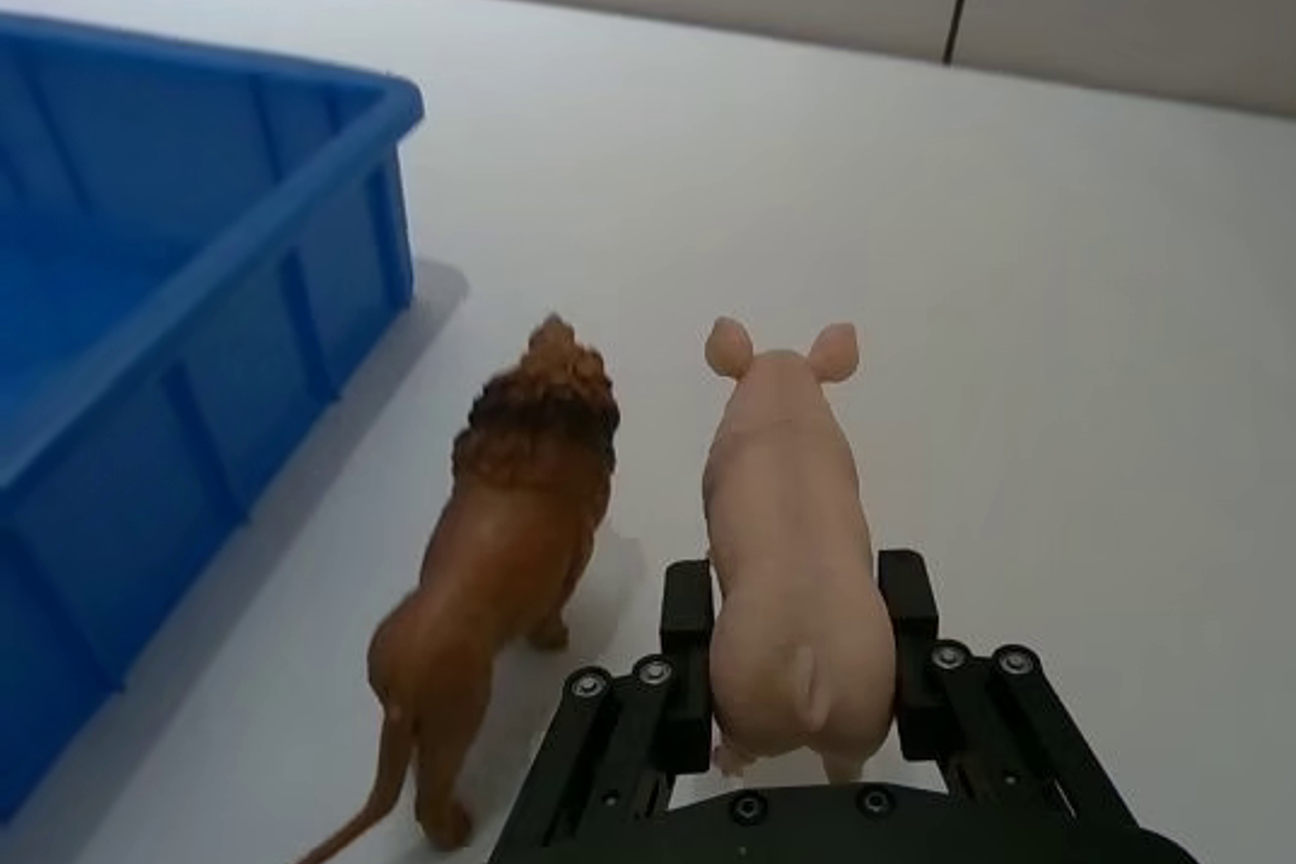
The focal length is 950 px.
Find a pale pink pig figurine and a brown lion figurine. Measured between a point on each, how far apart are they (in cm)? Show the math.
Pale pink pig figurine: pixel (785, 539), depth ≈ 15.9 cm
Brown lion figurine: pixel (495, 575), depth ≈ 18.1 cm
Difference in the image plane ≈ 5.6 cm
Depth difference = 18.1 - 15.9 = 2.2 cm
Total distance = sqrt(difference in the image plane^2 + depth difference^2) = sqrt(5.6^2 + 2.2^2) = 6.0 cm
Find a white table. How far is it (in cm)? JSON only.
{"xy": [1207, 372], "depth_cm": 33.4}
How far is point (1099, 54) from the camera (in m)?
0.533
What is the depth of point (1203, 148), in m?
0.483
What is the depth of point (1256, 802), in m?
0.211
